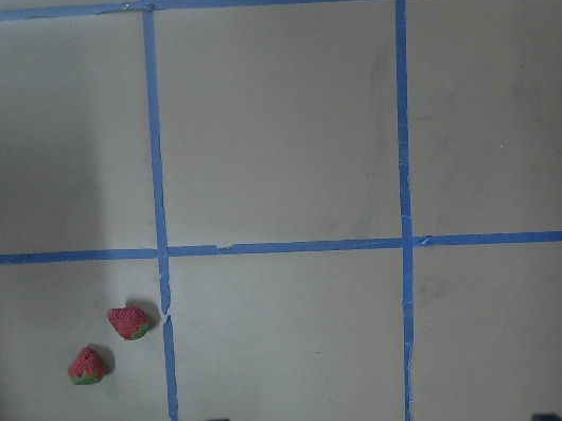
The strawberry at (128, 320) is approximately thirty-one millimetres in width.
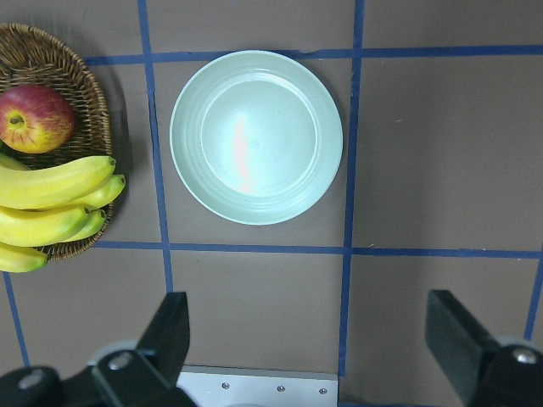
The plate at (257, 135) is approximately one hundred ninety-eight millimetres in width.
